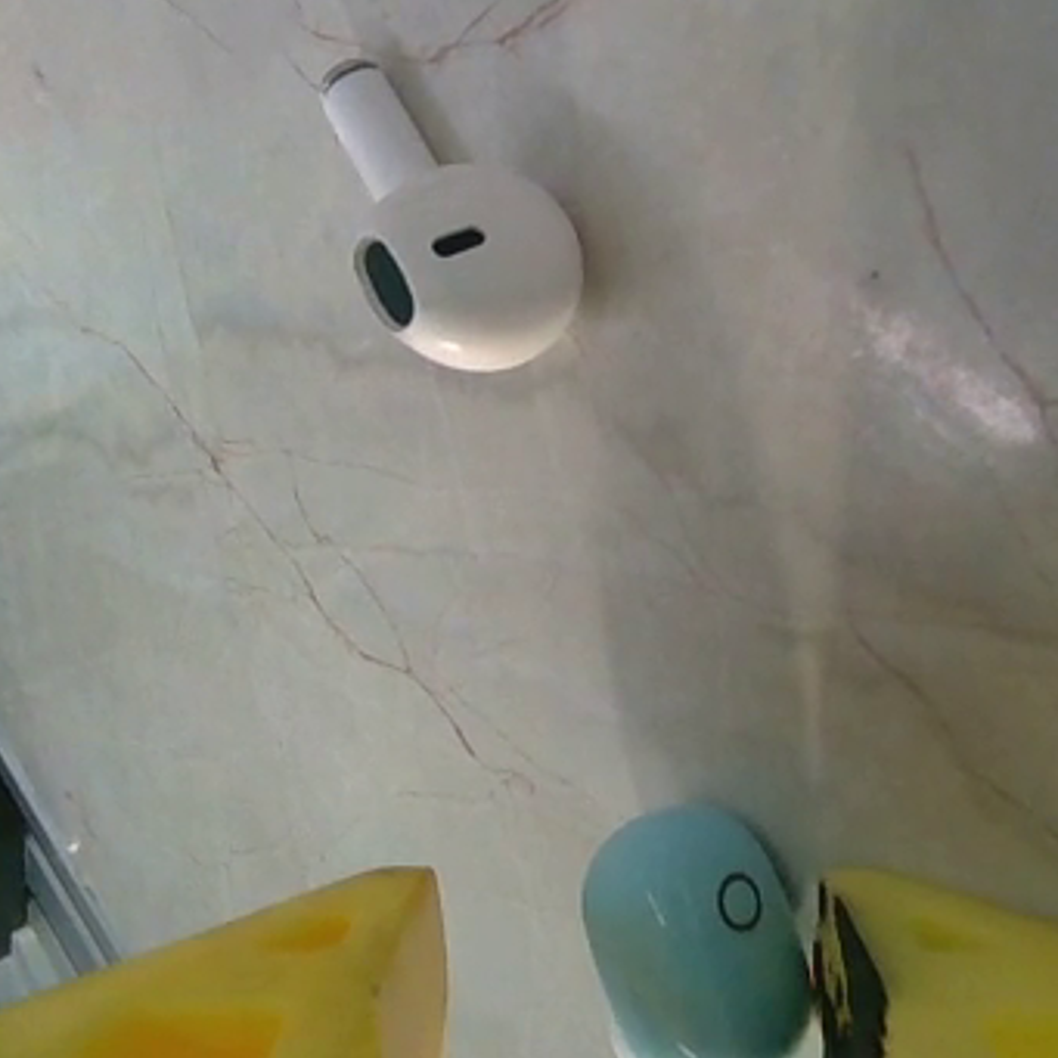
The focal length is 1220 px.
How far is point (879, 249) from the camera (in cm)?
7.4
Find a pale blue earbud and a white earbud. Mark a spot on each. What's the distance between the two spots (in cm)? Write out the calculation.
Pale blue earbud: at (696, 950), depth: about 9.0 cm
White earbud: at (454, 252), depth: about 8.4 cm
Offset in the image plane: about 5.3 cm
Depth offset = 9.0 - 8.4 = 0.6 cm
Distance = sqrt(offset in the image plane^2 + depth offset^2) = sqrt(5.3^2 + 0.6^2) = 5.3 cm
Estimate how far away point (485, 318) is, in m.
0.085
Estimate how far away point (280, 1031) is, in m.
0.068
